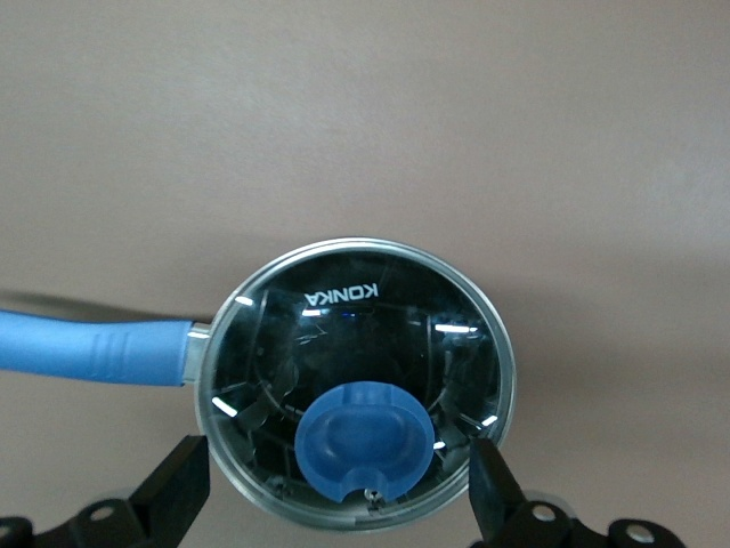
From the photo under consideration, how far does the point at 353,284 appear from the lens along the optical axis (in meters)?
0.222

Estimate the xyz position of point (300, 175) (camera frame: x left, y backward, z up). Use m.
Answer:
(0.046, -0.299, 0.070)

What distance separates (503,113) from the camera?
301 mm

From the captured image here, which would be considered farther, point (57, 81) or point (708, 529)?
point (708, 529)

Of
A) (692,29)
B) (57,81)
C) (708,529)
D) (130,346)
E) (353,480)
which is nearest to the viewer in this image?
(353,480)

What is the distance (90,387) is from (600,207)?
1.270 ft

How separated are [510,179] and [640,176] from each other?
9.6cm

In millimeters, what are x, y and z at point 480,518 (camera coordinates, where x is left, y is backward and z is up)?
(-34, -133, -73)

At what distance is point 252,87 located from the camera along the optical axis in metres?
0.287

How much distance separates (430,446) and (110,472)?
0.263 metres

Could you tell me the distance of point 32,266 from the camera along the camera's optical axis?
29.5 centimetres

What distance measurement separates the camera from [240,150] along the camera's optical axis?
0.962ft

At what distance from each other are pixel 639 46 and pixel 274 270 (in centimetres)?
29.0

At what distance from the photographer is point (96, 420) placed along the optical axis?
31.6 cm

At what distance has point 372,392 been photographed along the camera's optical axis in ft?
0.621

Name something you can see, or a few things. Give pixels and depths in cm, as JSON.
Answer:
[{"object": "blue knob", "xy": [365, 438], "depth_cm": 19.0}]

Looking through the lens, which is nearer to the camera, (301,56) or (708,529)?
(301,56)

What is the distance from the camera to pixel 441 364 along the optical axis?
0.777 ft
